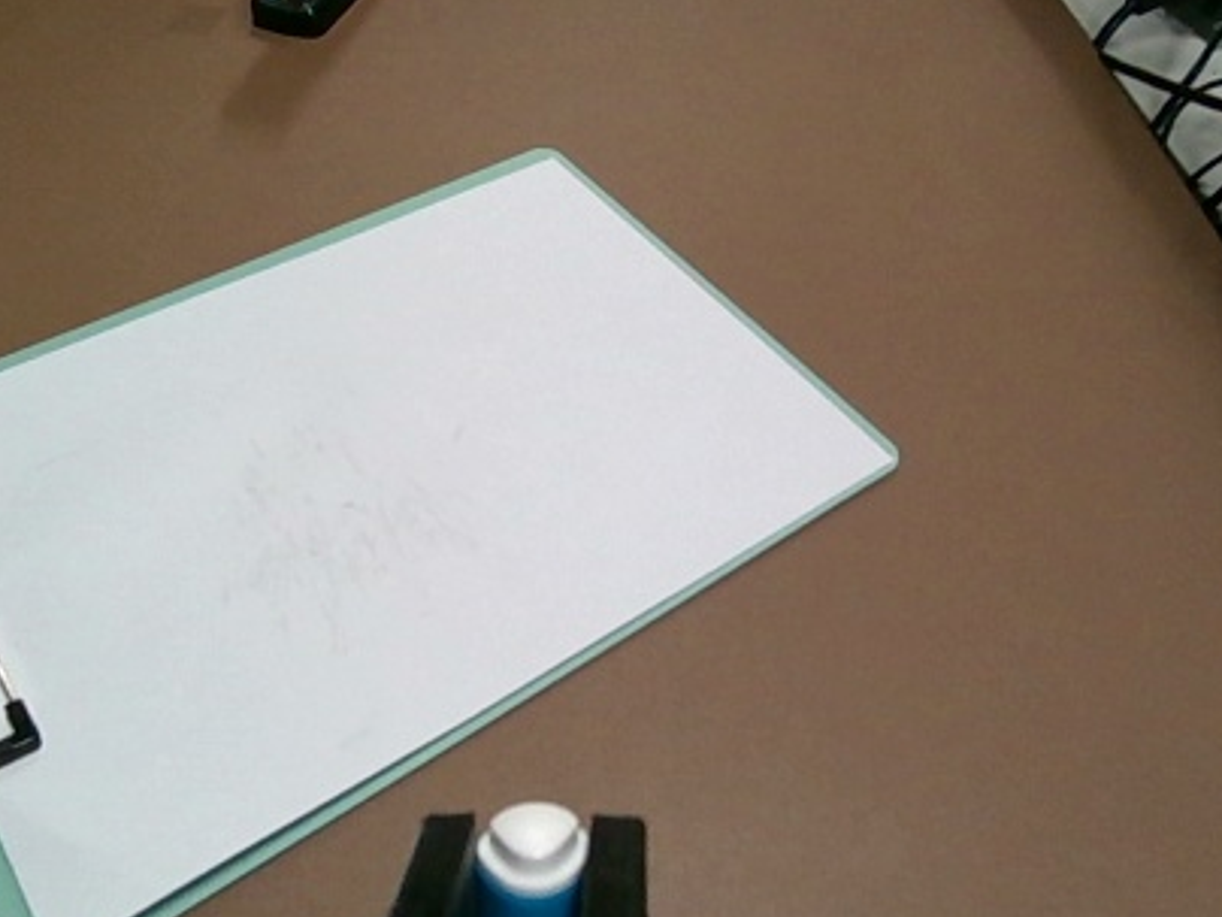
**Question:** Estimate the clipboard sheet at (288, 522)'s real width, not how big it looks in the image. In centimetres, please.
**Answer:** 28.1

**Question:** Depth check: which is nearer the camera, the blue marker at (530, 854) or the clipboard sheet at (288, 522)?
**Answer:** blue marker

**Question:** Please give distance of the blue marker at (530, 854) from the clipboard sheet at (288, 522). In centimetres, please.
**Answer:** 24.8

